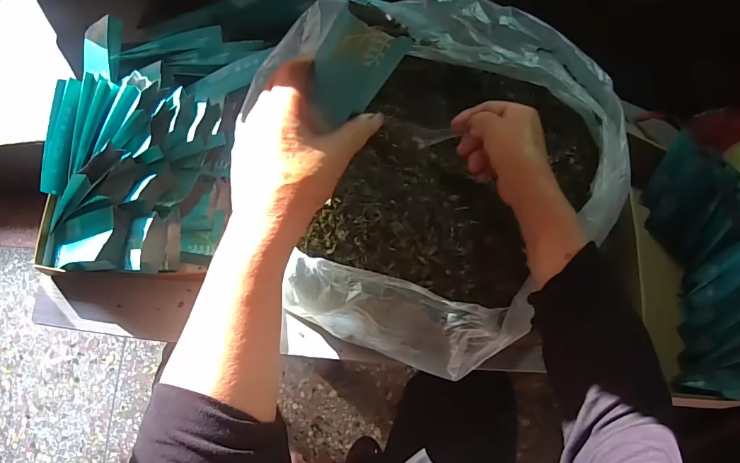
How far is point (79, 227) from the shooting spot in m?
0.359

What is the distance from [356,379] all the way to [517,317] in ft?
2.083

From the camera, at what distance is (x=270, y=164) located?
271 mm

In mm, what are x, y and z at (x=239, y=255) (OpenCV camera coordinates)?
(-81, 14, 262)

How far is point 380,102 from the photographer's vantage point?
18.24 inches

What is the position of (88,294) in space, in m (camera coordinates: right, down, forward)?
(-0.287, 0.057, 0.376)

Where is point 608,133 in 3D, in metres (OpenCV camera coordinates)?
(0.248, -0.108, 0.394)

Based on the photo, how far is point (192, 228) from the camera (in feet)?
1.265

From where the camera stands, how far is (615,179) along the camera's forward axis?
385 mm

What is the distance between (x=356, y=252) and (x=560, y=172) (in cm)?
25.4

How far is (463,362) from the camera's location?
0.357 meters

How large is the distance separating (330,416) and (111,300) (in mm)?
628

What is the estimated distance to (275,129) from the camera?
27.4 cm

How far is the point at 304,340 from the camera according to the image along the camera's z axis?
15.56 inches

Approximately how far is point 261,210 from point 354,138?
87mm

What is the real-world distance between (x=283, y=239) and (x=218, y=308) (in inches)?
2.34

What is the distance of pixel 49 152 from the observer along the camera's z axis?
1.204ft
